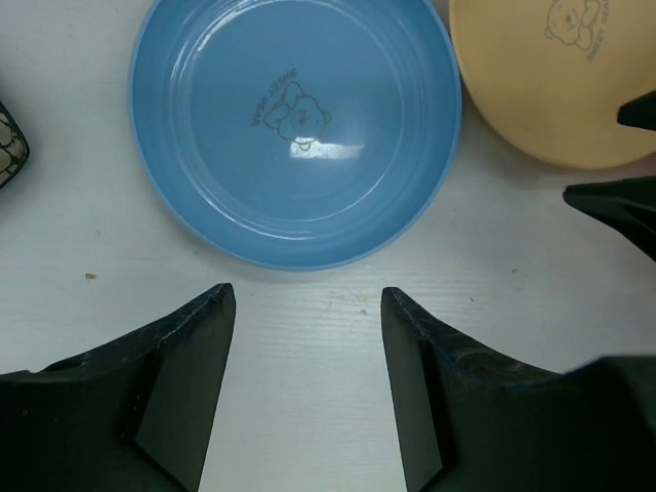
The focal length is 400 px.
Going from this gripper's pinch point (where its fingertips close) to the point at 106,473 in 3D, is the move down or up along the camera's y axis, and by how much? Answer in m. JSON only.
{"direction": "down", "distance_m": 0.022}

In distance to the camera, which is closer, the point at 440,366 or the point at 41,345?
the point at 440,366

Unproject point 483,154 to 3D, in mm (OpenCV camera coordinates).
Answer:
(114, -67, 281)

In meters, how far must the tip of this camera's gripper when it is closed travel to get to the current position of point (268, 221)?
0.121

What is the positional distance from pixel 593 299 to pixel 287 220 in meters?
0.240

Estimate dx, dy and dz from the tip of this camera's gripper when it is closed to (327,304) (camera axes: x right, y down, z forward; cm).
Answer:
(1.0, 2.2, 13.4)

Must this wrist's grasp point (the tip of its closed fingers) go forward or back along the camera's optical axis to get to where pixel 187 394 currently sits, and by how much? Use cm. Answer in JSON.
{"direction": "back", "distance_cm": 5.0}

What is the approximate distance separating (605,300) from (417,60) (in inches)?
8.98

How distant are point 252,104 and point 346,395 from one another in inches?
8.35

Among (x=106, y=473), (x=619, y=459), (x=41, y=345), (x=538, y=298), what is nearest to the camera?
(x=619, y=459)

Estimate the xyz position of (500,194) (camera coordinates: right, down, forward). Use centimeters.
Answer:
(12.9, -4.0, 28.6)

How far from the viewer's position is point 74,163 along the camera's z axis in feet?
0.834

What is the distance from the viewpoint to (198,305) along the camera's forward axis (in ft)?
0.386

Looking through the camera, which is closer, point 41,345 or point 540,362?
point 41,345

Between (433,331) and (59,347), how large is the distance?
0.266 m

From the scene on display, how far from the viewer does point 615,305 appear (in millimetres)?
306

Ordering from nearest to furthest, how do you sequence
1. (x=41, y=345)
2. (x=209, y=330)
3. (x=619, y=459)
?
(x=619, y=459) < (x=209, y=330) < (x=41, y=345)

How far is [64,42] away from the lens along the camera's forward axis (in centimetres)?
24.5

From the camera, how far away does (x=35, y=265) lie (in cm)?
26.0

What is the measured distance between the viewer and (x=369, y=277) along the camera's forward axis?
0.284 meters

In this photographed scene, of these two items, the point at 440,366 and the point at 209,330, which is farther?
the point at 209,330

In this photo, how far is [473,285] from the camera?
292mm

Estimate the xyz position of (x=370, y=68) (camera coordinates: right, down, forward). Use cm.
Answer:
(3.3, -11.8, 26.0)

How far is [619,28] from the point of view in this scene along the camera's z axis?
0.909 feet

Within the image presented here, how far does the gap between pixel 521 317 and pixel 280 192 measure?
20.0cm

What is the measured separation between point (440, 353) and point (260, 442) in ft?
0.819

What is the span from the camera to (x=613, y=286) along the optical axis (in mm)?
303
